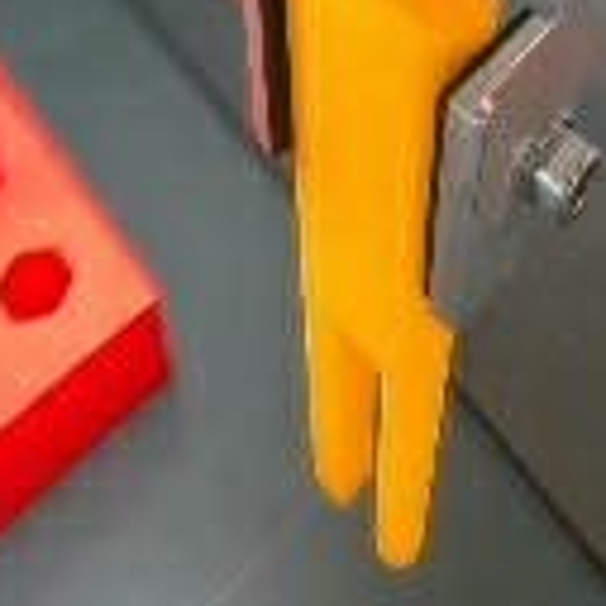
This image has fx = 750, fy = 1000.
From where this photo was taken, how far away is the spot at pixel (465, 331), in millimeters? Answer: 380 mm.
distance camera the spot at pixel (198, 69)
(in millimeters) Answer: 502 mm.
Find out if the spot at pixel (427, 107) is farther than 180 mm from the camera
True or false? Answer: False.
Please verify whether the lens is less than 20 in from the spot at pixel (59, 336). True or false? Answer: True.
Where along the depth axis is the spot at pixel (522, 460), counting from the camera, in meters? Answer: 0.361 m.
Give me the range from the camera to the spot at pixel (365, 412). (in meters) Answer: 0.200 m.
